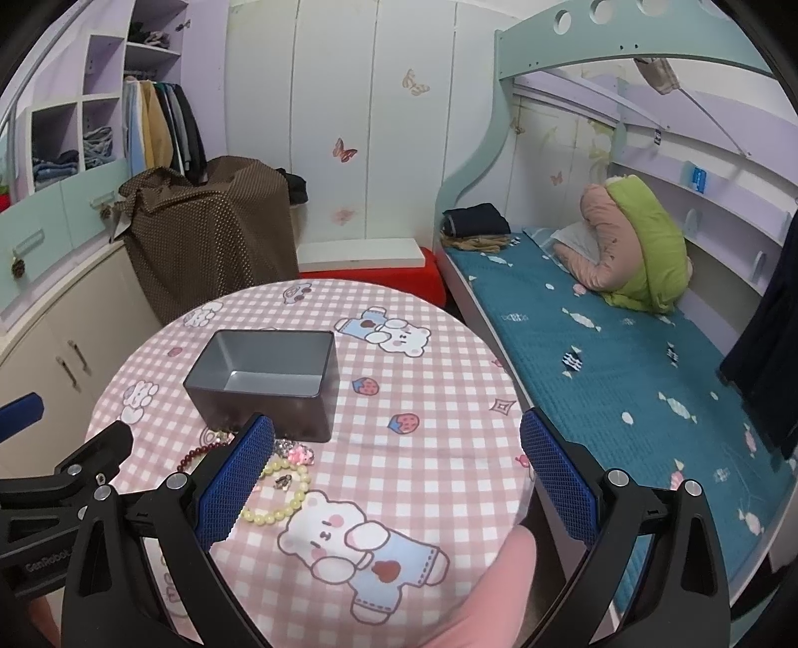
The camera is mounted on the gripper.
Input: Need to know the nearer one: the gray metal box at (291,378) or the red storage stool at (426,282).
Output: the gray metal box
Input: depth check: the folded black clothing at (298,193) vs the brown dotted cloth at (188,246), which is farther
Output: the folded black clothing
